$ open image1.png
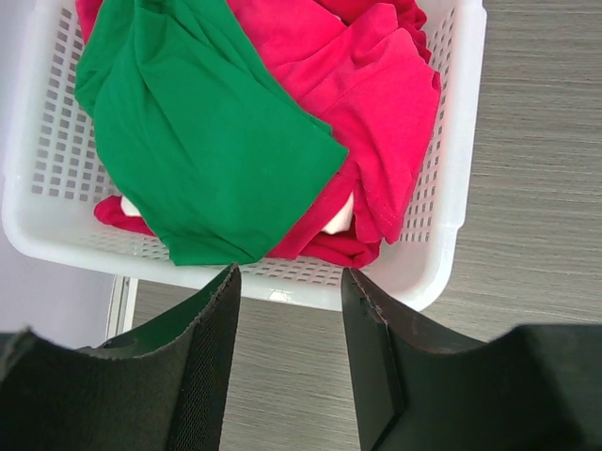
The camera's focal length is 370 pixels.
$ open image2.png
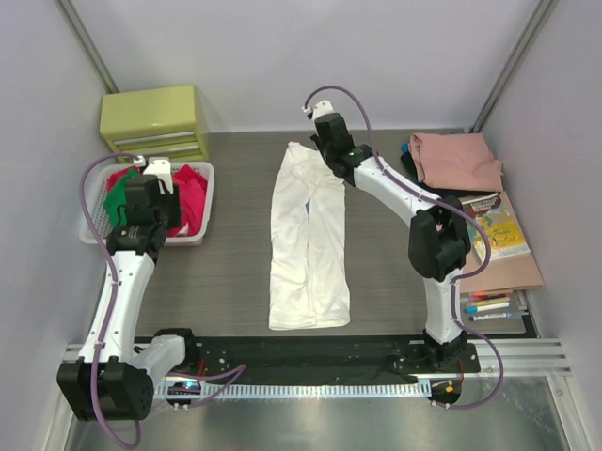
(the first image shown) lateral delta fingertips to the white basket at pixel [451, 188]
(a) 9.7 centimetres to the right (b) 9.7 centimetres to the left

a

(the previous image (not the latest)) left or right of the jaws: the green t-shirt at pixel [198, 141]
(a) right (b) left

b

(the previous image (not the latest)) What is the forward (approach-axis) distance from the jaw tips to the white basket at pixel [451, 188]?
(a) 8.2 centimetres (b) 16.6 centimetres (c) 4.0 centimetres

a

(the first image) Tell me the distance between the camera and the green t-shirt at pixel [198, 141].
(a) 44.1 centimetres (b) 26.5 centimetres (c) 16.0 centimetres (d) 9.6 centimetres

b

